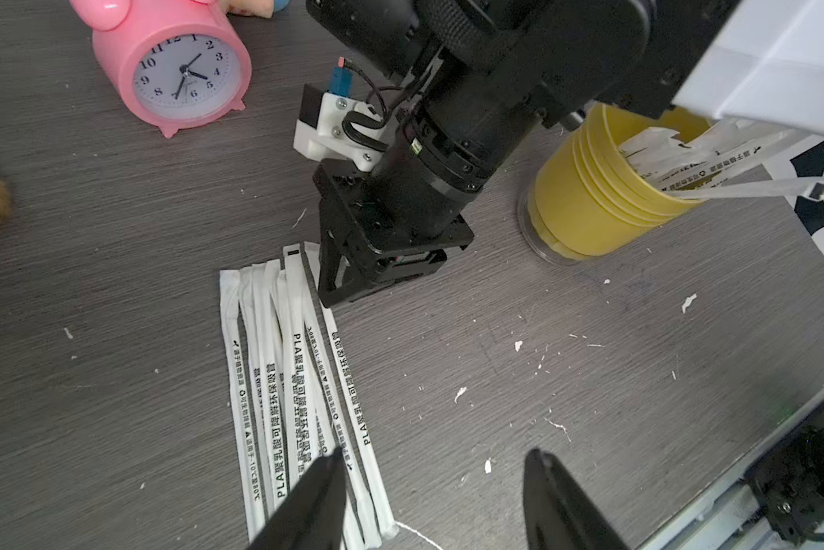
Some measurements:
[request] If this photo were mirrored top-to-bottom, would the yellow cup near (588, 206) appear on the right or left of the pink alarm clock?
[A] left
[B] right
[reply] B
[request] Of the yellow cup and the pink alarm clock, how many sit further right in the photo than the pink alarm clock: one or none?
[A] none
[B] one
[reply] B
